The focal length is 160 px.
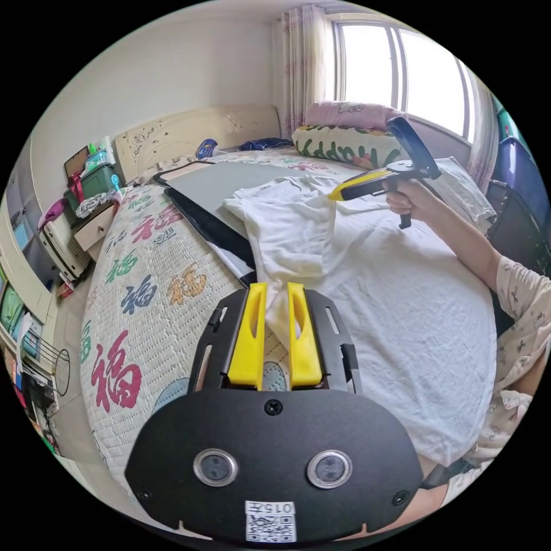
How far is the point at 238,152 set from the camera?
131.4 cm

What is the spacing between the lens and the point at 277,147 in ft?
4.960

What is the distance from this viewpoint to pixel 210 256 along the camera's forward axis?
0.273 m

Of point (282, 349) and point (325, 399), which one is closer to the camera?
point (325, 399)

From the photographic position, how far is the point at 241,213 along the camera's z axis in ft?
1.082

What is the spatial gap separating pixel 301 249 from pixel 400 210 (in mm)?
213

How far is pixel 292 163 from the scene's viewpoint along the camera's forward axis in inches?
31.46

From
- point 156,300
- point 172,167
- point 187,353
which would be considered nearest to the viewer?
point 187,353

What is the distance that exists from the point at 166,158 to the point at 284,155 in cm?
128.7

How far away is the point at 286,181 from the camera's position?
1.547 ft

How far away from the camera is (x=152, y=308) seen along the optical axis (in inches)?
8.37

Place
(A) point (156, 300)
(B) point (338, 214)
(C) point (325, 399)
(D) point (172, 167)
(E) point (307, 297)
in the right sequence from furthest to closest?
1. (D) point (172, 167)
2. (B) point (338, 214)
3. (A) point (156, 300)
4. (E) point (307, 297)
5. (C) point (325, 399)

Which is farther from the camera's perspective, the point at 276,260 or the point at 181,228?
the point at 181,228

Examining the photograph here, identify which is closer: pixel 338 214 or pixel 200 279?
pixel 200 279

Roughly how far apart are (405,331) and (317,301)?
15.8cm

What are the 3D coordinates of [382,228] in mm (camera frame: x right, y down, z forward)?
(231, -118, 303)

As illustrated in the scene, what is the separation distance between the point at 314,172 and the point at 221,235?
59.9 centimetres

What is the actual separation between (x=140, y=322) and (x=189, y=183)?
732 millimetres

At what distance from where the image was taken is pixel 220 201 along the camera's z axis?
42.4 centimetres

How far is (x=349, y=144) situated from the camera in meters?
0.802

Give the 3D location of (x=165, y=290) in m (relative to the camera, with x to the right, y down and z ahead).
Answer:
(-0.191, 0.016, 0.233)

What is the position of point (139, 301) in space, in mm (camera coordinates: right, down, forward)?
(-247, 35, 223)
